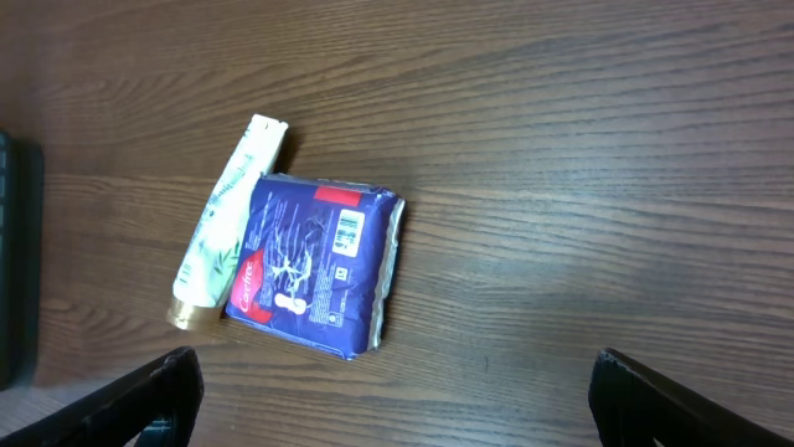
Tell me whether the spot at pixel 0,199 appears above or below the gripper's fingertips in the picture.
Above.
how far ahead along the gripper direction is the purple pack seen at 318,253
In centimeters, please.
19.3 cm.
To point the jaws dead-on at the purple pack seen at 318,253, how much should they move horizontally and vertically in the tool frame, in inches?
2.3 in to the left, 3.0 in down.
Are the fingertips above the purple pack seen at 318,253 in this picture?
No.
